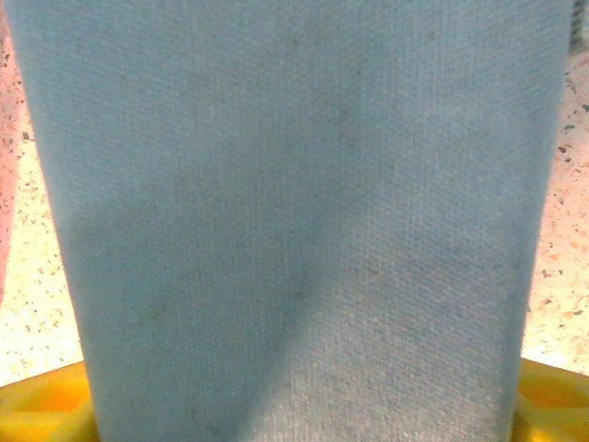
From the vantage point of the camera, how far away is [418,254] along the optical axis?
0.171 ft

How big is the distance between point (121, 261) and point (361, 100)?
0.131ft

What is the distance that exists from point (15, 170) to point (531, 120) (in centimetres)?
18.7

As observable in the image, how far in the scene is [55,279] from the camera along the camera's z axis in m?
0.16

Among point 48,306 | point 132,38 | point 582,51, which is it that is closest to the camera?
point 132,38

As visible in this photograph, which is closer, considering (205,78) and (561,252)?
(205,78)

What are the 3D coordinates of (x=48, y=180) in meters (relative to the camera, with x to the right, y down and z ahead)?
(-0.034, -0.006, 0.052)

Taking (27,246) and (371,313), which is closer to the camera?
(371,313)

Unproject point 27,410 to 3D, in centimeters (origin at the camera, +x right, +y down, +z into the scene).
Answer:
(-4.5, 3.2, 6.2)

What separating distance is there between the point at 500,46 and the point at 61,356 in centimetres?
18.5

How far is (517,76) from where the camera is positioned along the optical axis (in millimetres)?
48

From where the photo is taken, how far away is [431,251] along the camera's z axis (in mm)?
52

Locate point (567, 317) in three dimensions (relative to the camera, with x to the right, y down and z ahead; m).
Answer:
(0.083, 0.029, 0.111)

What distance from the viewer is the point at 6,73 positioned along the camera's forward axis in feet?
0.52

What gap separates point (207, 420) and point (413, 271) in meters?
0.04

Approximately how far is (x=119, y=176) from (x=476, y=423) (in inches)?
2.56

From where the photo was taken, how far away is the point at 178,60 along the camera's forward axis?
4.8 cm

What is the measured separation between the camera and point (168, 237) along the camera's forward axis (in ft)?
0.17

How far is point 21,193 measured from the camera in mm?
158

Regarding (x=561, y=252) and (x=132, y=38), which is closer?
(x=132, y=38)

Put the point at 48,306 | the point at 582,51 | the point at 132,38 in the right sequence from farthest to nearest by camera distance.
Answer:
the point at 48,306
the point at 582,51
the point at 132,38

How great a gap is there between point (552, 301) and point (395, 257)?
0.09 m

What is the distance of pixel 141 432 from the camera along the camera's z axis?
0.191ft
